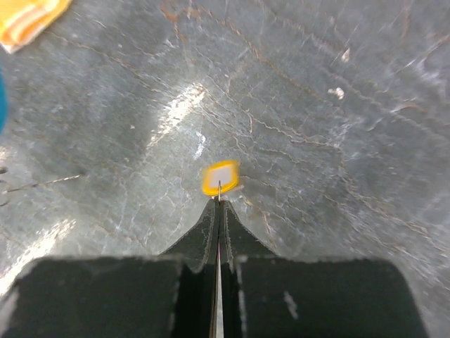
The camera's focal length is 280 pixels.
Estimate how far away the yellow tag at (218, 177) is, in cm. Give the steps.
Real size: about 2.7 cm
Edges: (203, 178), (238, 177)
Size in pixels = sqrt((238 - 203)^2 + (178 - 177)^2) = 35 px
Distance from the camera = focal length * real size / size in pixels = 280 * 2.7 / 35 = 21.6 cm
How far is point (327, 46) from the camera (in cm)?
18.9
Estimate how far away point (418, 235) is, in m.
0.19
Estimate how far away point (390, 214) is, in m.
0.19
